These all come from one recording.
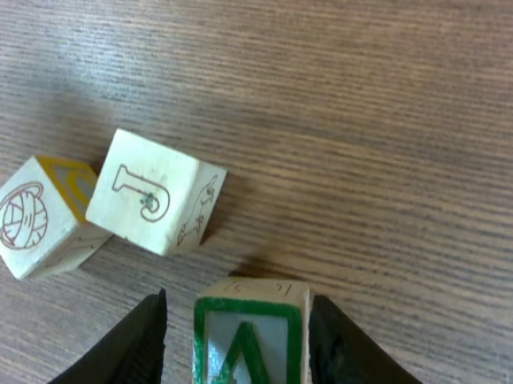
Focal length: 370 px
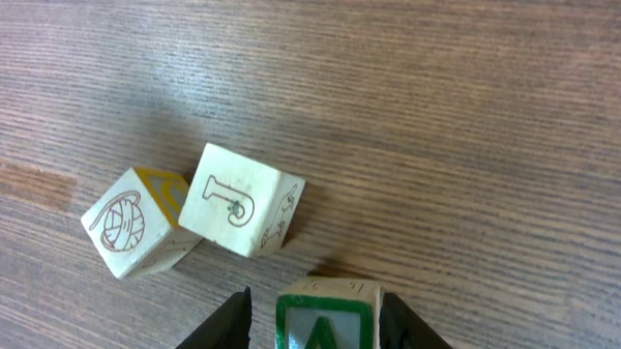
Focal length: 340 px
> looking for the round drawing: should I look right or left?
left
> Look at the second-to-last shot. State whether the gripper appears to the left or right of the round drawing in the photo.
right
